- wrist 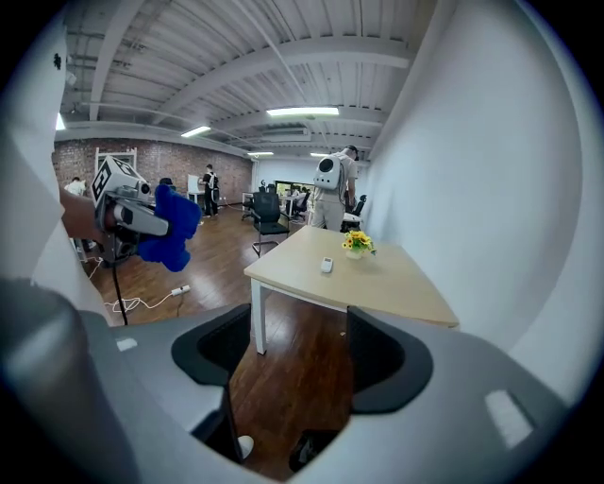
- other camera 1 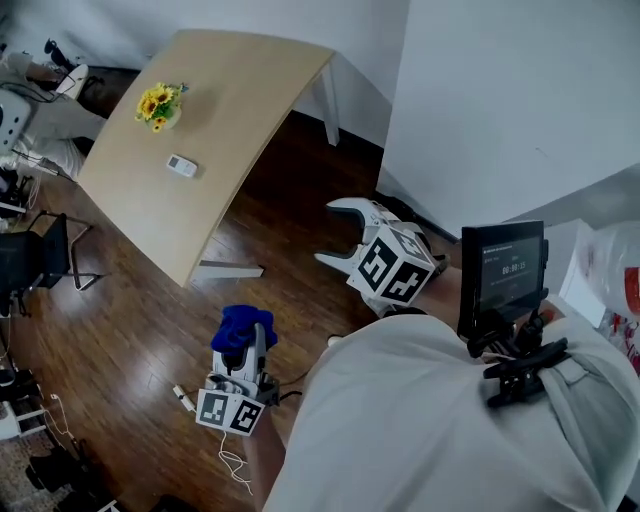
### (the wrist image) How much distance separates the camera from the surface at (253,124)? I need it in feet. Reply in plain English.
The distance between the lens and the surface at (253,124) is 9 feet.

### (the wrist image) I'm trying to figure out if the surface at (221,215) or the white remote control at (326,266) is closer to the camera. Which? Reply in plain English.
Comparing the surface at (221,215) and the white remote control at (326,266), the smaller distance from the camera belongs to the white remote control at (326,266).

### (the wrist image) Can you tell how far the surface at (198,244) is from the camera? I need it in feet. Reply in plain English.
From the look of it, the surface at (198,244) is 7 feet from the camera.

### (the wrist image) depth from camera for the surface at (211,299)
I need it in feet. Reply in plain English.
The range from the camera to the surface at (211,299) is 4 feet.

